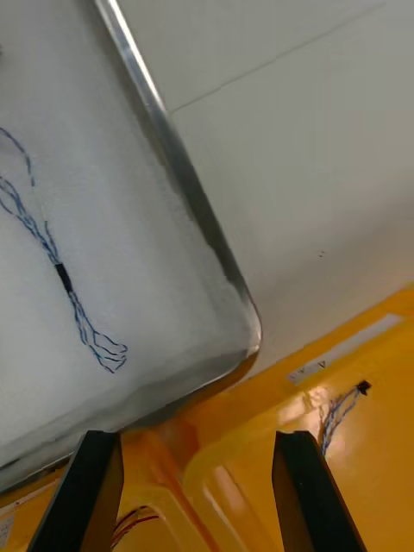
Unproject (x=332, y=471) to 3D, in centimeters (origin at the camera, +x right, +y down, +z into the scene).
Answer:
(11.7, 17.3, 29.7)

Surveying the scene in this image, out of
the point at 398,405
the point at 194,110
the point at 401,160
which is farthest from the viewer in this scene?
the point at 398,405

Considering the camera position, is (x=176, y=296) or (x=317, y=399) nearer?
(x=317, y=399)

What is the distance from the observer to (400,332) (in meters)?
0.208

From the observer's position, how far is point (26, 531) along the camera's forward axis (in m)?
0.219

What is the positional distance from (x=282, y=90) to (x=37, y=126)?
164mm

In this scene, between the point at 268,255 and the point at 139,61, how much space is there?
15.5 centimetres

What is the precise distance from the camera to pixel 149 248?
0.234 metres

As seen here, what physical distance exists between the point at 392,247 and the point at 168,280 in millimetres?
181

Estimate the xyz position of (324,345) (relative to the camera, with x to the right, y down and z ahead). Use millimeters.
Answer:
(94, 52, 254)

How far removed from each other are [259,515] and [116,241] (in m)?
0.261

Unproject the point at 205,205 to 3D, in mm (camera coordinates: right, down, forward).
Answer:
(4, -43, 209)

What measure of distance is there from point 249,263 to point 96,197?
11.7cm

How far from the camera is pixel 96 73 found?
8.28 inches

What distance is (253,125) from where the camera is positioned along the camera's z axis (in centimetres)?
23.6

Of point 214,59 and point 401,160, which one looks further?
point 401,160

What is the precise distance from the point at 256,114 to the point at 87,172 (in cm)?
12.2

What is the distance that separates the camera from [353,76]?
242mm

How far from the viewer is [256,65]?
229 mm

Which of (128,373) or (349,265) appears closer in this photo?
(128,373)

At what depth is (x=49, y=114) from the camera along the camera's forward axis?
20.9 cm

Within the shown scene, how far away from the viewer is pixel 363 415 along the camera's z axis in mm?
291

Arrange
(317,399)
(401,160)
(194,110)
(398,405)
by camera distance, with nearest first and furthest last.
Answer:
1. (317,399)
2. (194,110)
3. (401,160)
4. (398,405)
